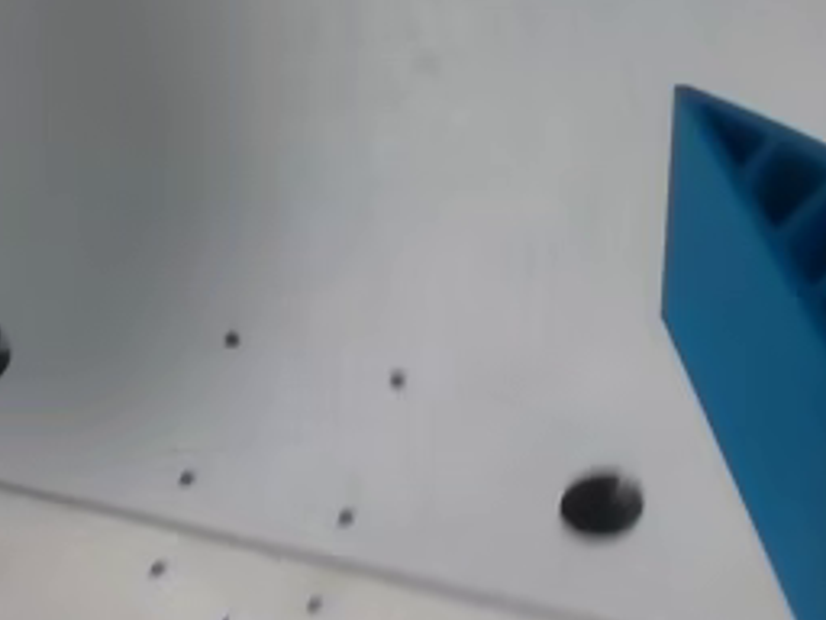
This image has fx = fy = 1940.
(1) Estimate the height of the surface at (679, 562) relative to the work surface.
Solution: Roughly 0.0 cm.
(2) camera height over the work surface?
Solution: Roughly 34.7 cm.
